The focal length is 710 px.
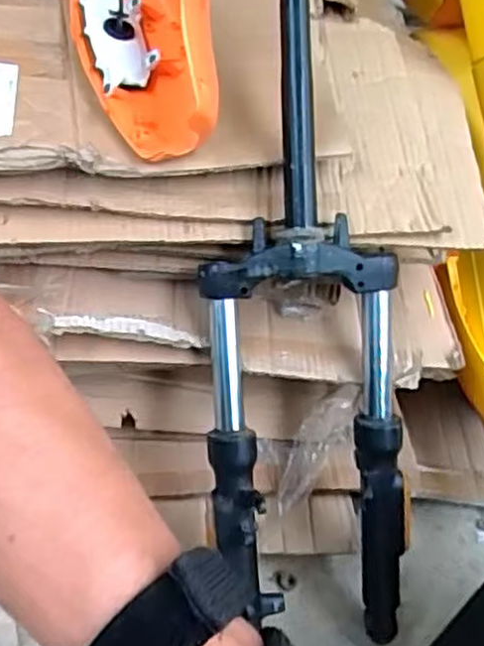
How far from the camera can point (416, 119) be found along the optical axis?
70.3cm

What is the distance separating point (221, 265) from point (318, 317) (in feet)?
0.41

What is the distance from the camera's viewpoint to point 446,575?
785mm

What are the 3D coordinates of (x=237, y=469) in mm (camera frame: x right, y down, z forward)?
(-4, 127, 636)

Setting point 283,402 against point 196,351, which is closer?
point 196,351

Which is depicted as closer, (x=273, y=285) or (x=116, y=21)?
(x=116, y=21)

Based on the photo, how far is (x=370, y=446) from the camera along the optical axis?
2.180ft

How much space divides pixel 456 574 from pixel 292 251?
0.41 meters

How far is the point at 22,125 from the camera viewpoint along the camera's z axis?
0.56m

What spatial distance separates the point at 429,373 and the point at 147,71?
15.68 inches

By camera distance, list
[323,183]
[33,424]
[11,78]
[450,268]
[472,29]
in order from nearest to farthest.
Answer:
[33,424] → [11,78] → [323,183] → [472,29] → [450,268]

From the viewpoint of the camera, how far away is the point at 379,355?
0.65 metres

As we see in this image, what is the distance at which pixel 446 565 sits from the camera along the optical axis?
78.9 cm

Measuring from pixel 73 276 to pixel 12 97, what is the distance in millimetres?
169

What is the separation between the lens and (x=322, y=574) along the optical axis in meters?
0.76

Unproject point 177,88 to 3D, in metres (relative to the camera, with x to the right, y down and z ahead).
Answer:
(-0.059, -0.213, 0.627)

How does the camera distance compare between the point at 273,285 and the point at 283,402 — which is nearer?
the point at 273,285

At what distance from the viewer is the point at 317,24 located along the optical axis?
2.365 ft

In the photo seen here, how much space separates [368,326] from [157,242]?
20.2 centimetres

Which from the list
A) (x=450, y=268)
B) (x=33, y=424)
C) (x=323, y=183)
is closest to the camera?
(x=33, y=424)

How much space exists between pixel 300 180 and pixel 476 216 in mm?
182

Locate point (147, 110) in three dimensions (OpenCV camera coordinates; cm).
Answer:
(-8.3, -18.7, 60.6)

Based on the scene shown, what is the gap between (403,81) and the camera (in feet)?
2.36
